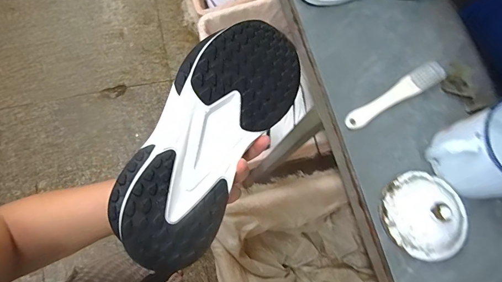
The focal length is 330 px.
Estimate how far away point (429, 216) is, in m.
0.370
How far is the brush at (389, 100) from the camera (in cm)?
45.1
